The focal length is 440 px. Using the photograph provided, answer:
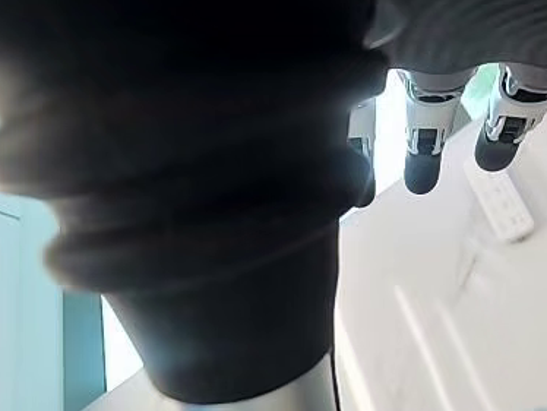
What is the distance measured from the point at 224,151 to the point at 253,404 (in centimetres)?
3.9

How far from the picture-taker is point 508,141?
0.164 metres

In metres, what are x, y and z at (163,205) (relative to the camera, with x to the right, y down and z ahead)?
(-0.014, 0.000, 0.059)

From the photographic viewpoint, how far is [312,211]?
2.50 inches

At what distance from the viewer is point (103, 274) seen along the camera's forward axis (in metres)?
0.060

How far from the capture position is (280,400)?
68 mm

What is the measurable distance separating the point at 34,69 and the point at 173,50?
16mm

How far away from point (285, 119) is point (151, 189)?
1.9 centimetres

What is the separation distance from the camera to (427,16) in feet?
0.269

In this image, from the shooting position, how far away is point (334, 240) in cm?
6.9

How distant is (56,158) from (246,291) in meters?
0.029

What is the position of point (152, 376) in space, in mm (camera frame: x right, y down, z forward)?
(-20, 28, 72)

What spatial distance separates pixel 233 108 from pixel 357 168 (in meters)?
0.024

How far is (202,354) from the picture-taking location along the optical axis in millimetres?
65

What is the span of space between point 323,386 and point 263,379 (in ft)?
0.044

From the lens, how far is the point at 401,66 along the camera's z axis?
0.321ft

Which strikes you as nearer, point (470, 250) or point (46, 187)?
point (46, 187)

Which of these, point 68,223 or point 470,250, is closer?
point 68,223

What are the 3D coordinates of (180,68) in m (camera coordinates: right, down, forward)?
(-0.010, -0.015, 0.052)

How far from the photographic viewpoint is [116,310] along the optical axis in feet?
0.219

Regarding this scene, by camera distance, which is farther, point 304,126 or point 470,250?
point 470,250
